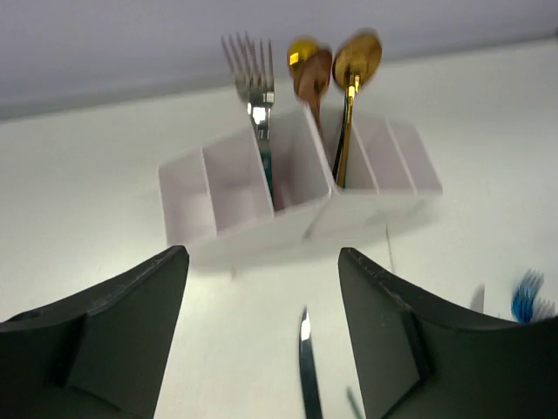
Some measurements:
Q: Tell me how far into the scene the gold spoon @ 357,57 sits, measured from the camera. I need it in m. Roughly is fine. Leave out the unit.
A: 0.29
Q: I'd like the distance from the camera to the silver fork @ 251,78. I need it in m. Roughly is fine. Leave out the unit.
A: 0.29
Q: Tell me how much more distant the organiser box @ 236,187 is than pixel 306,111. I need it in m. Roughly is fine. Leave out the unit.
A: 0.09
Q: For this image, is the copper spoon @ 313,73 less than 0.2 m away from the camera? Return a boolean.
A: False
